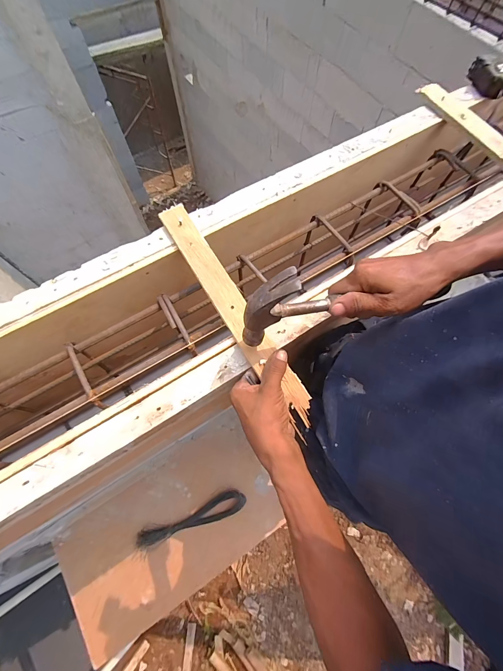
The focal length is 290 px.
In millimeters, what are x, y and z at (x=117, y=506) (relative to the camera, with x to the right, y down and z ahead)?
(-542, 688, 1158)

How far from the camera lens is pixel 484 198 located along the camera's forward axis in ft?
1.562

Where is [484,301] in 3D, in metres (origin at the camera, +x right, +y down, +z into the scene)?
(0.189, -0.028, 0.232)

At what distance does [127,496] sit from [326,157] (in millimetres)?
1333

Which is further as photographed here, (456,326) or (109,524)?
(109,524)

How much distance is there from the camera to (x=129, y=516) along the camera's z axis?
3.777 ft

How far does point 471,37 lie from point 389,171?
127.2 centimetres

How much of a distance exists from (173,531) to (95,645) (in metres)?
0.436

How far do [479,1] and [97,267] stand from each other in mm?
1770

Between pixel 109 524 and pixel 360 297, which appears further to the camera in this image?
pixel 109 524

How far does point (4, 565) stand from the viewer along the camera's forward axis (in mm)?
1103

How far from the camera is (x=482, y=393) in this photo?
205 mm

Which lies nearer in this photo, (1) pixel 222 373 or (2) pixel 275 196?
(1) pixel 222 373

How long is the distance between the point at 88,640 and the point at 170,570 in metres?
0.341

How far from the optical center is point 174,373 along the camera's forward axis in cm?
36.7

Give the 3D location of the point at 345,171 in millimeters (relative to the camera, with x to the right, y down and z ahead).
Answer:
(165, -289, 507)

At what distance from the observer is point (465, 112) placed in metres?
0.535

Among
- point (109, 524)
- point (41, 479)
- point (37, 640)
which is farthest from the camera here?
point (37, 640)

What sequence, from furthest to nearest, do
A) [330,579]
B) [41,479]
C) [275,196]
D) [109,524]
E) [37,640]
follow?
[37,640] > [109,524] > [275,196] > [41,479] > [330,579]

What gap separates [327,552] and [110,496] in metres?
1.197

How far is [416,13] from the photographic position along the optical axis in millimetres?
1197

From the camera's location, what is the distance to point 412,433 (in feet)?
0.866

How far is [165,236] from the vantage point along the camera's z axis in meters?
0.440
